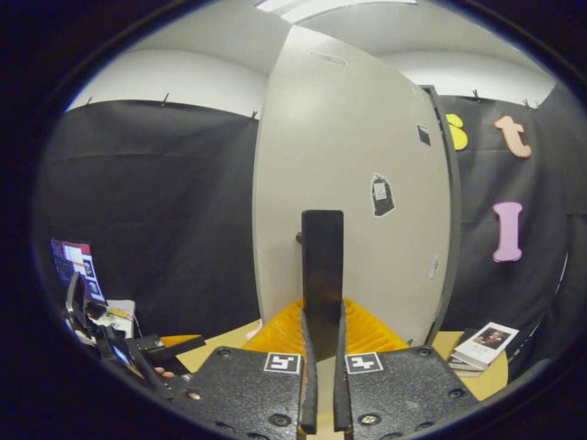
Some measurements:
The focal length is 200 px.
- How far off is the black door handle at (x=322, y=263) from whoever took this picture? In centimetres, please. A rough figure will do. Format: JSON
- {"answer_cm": 12}
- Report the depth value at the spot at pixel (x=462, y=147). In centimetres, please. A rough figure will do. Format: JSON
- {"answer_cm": 63}
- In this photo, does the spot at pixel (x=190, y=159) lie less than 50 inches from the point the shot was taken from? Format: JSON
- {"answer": true}
